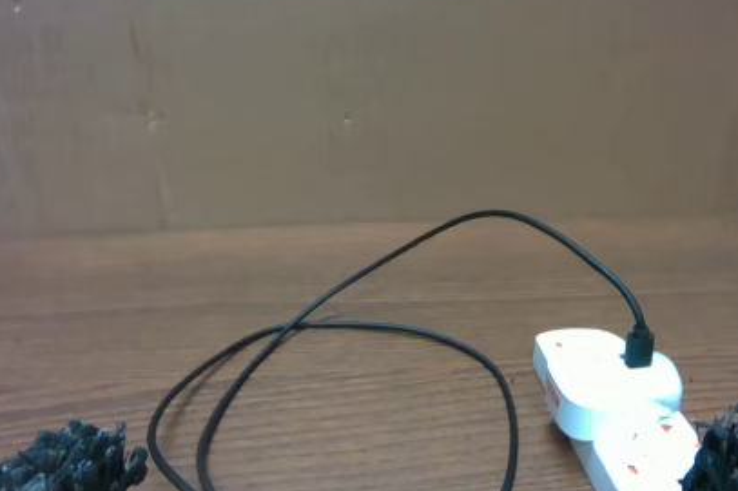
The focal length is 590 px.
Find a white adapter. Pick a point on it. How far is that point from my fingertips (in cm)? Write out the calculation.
Where the fingertips would meet: at (410, 457), depth ≈ 9.5 cm
White adapter: at (611, 401), depth ≈ 30.6 cm
Forward = object depth − fingertip depth = 30.6 − 9.5 = 21.1 cm
Right of the fingertips ≈ 10.5 cm
Down from the fingertips ≈ 4.8 cm
Straight-line distance = √(forward² + right² + down²) = √(21.1² + 10.5² + 4.8²) = 24.1 cm
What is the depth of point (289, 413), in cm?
37.1
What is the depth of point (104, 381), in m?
0.40
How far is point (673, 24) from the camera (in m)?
0.59
